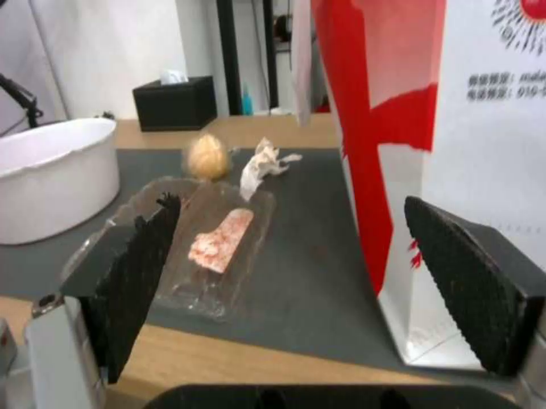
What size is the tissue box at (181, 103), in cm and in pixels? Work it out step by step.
Real size ≈ 23.1 cm
Opposite edges: (137, 108), (215, 101)
Apparent size = √((215 − 137)² + (108 − 101)²) = 78 px
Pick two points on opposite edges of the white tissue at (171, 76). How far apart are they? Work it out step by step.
Real size ≈ 8.0 cm
Opposite edges: (160, 77), (185, 75)
Apparent size = √((185 − 160)² + (77 − 75)²) = 25 px
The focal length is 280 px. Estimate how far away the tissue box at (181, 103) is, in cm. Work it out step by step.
Depth = focal length × real size ÷ apparent size = 280 × 23.1 ÷ 78 = 82.9 cm
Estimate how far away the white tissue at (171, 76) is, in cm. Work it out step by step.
Depth = focal length × real size ÷ apparent size = 280 × 8.0 ÷ 25 = 89.6 cm
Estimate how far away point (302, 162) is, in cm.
53.8
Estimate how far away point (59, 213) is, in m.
0.412
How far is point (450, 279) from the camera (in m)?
0.097
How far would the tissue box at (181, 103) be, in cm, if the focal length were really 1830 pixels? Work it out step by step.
Depth = focal length × real size ÷ apparent size = 1830 × 23.1 ÷ 78 = 542.0 cm
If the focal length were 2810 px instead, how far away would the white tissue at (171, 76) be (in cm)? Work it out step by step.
Depth = focal length × real size ÷ apparent size = 2810 × 8.0 ÷ 25 = 899.2 cm
